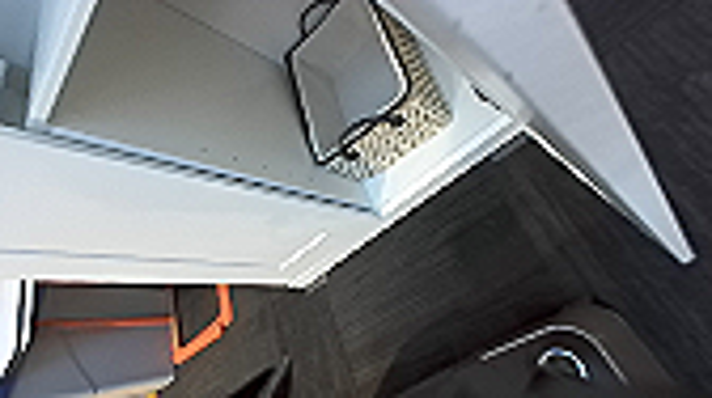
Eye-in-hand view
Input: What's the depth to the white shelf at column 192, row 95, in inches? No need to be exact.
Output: 28
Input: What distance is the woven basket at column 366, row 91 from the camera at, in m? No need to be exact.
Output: 1.03
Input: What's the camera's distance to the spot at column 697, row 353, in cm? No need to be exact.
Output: 59
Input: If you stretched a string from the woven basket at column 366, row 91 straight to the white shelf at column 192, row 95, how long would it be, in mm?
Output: 480
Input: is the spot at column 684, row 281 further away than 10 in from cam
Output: Yes.
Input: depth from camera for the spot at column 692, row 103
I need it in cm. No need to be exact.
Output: 66
